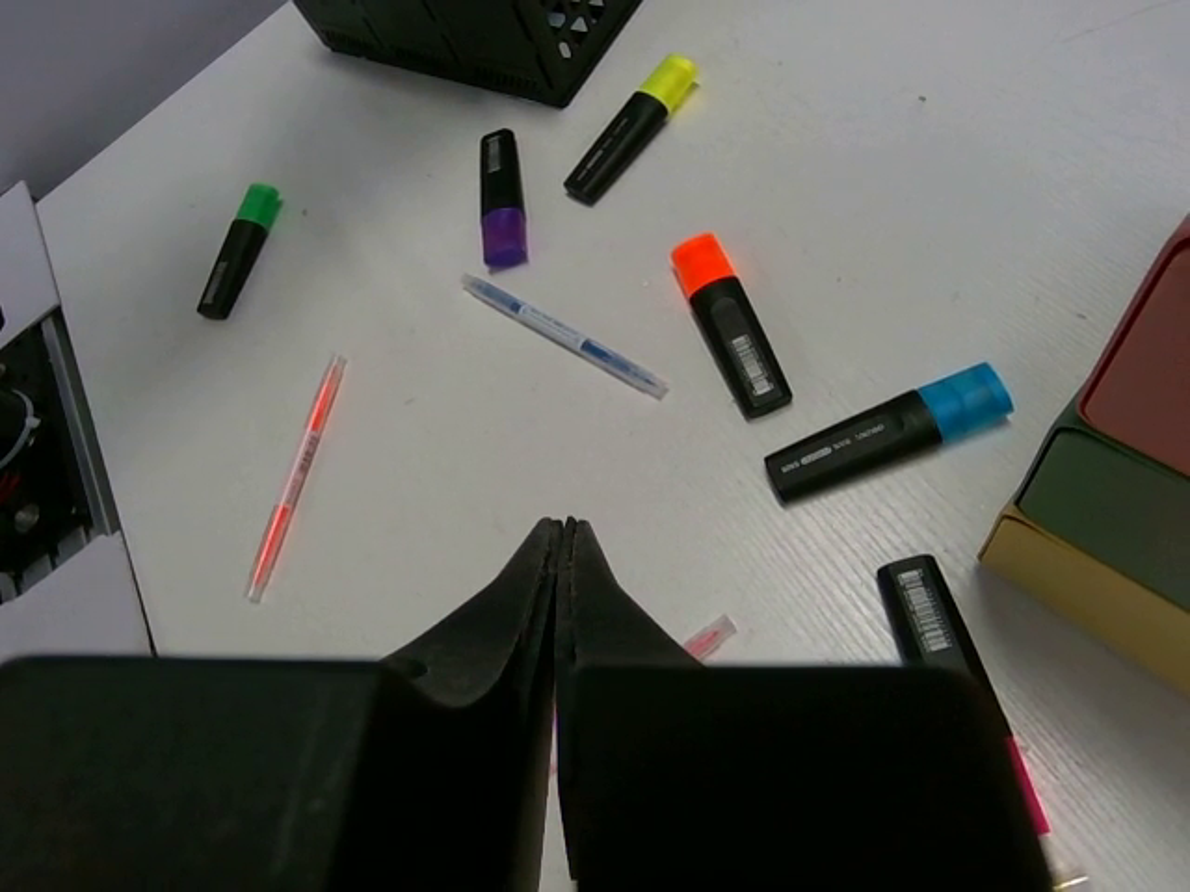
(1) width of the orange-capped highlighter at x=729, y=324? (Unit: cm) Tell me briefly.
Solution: I'd estimate 2.7cm.
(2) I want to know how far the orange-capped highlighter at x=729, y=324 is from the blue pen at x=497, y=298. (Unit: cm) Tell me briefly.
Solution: approx 14.3cm
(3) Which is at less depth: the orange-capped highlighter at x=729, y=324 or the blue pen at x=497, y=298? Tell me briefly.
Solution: The closer one is the orange-capped highlighter.
